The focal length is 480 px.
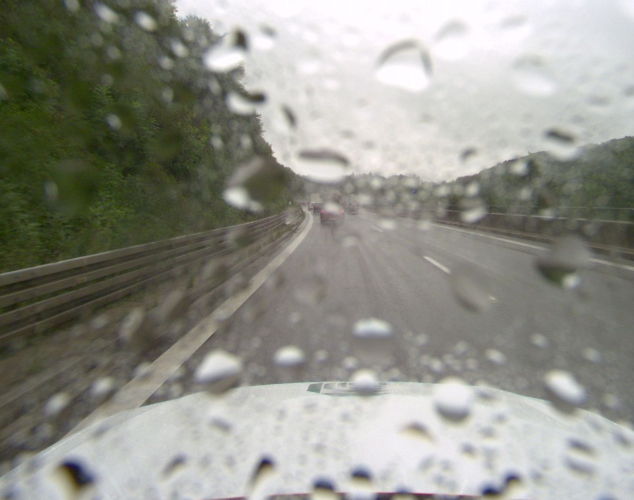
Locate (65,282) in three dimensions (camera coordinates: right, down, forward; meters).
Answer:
(-2.79, 0.34, 5.61)

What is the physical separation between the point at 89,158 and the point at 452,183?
5882 cm

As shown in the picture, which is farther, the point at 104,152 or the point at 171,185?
the point at 171,185

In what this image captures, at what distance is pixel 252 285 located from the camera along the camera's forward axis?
9169mm

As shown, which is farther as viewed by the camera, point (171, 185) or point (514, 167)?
point (514, 167)

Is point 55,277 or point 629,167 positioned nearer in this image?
point 55,277

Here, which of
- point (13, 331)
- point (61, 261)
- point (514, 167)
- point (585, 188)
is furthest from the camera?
point (514, 167)

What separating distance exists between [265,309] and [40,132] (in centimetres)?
561

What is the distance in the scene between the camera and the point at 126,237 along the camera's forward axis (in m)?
7.85

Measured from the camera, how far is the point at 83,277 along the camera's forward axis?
19.3 ft

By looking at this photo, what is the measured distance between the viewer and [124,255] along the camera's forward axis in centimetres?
695

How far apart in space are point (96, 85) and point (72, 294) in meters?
10.3

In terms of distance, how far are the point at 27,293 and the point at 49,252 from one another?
78.3 inches

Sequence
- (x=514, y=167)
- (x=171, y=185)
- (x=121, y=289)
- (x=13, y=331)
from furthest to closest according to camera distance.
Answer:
(x=514, y=167) → (x=171, y=185) → (x=121, y=289) → (x=13, y=331)

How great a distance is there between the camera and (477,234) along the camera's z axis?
21.7m

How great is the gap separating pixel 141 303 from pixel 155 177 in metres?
9.11

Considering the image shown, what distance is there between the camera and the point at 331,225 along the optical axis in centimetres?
3282

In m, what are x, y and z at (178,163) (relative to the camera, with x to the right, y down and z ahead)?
(-5.19, -3.24, 18.25)

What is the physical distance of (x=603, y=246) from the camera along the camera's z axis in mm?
13664

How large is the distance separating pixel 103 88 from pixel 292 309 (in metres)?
12.2

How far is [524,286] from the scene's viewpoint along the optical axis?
8.60 metres

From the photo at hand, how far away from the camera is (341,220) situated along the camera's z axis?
32806 mm

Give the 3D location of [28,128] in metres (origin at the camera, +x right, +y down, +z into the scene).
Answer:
(-5.52, -2.32, 9.38)
